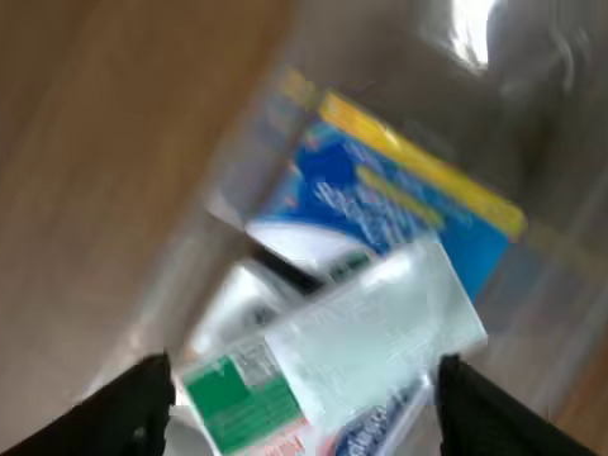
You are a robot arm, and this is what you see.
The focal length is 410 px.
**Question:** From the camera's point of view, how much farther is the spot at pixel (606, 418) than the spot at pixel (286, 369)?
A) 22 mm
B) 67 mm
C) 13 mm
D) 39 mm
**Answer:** B)

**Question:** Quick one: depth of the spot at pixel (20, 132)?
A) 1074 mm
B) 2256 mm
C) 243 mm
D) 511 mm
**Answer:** C)

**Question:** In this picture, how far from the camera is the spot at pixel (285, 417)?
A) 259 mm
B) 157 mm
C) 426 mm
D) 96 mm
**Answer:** B)

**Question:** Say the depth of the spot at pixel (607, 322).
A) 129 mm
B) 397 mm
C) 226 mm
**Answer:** C)

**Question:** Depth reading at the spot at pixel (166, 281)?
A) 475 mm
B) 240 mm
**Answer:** B)

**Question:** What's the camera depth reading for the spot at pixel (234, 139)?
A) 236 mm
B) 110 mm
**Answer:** A)

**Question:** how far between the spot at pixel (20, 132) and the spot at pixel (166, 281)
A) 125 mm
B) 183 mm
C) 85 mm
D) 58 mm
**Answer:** A)

